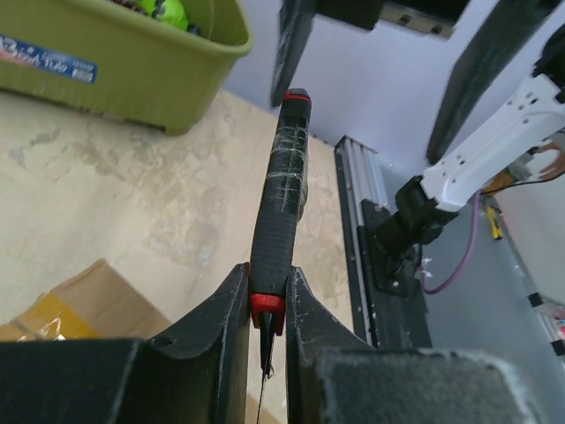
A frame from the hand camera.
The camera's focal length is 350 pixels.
Question: Width across the handle, please. Reply in plain English.
Answer: Measured across, the handle comes to 1.7 cm.

